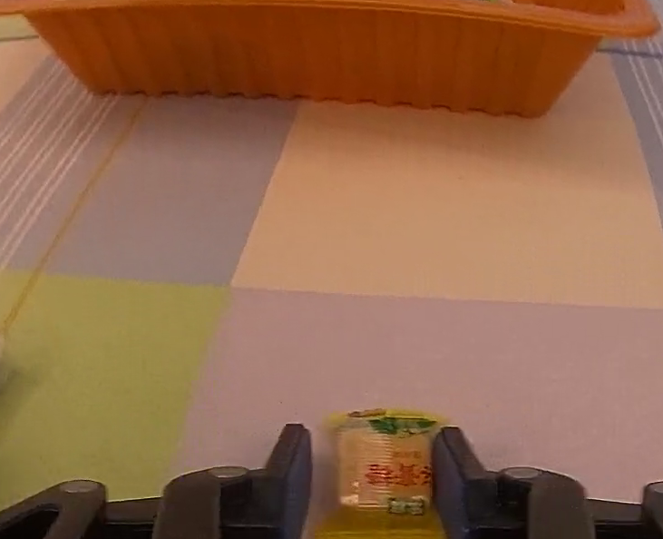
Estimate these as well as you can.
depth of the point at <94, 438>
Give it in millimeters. approx. 177 millimeters
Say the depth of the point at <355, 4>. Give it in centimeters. approx. 21.8 centimeters
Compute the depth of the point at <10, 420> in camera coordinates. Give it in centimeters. approx. 18.1 centimeters
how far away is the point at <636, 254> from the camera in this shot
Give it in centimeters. approx. 21.8 centimeters
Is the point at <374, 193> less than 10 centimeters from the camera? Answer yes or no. no
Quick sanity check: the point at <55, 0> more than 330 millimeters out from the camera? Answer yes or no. no
